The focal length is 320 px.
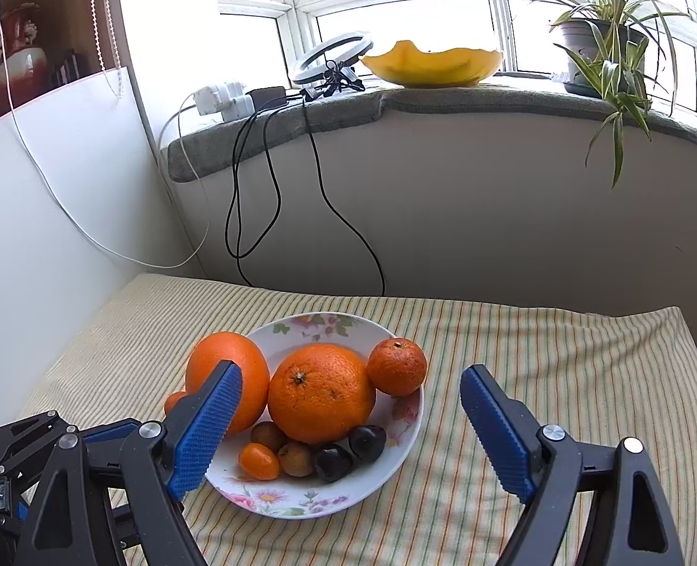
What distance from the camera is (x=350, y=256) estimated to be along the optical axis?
0.493m

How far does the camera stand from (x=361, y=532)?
0.503 ft

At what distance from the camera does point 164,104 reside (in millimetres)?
488

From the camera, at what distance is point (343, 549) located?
14.2cm

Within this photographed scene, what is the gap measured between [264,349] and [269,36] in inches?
43.41

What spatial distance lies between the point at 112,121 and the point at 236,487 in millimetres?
606

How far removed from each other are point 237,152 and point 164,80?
30.2 centimetres

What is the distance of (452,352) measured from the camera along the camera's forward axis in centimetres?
25.7

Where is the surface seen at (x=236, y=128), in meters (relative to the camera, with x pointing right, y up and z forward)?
(-0.173, 0.237, 0.421)

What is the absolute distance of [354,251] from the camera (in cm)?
48.3

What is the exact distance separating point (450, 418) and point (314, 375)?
10.8 centimetres

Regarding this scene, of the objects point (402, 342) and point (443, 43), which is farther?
point (443, 43)

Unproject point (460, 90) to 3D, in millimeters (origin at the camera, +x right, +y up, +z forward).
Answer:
(130, 224, 300)

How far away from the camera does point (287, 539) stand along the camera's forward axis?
0.499 ft

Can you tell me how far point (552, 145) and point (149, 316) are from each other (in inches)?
22.53

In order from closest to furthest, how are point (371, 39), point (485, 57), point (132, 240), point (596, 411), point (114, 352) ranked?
1. point (596, 411)
2. point (485, 57)
3. point (114, 352)
4. point (132, 240)
5. point (371, 39)

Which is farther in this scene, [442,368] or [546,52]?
[546,52]

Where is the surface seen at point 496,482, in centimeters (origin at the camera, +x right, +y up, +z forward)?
(9.8, -13.2, 16.1)

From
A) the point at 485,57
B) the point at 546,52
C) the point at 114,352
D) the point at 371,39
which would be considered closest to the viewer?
the point at 485,57

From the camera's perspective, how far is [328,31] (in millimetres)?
903

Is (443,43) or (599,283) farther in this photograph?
(443,43)

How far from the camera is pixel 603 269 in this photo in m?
0.347
